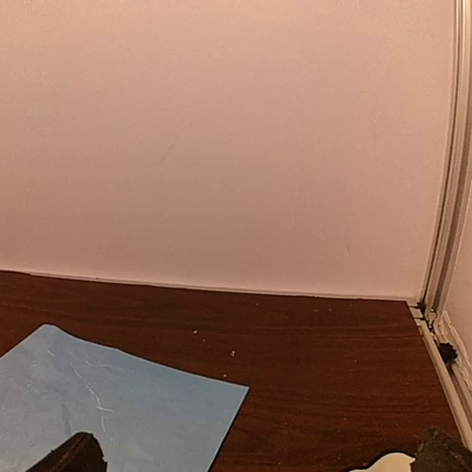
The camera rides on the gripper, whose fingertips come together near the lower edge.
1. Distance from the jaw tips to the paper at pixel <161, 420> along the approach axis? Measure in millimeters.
151 mm
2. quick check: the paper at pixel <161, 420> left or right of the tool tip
Left
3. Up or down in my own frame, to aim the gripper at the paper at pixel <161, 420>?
Down
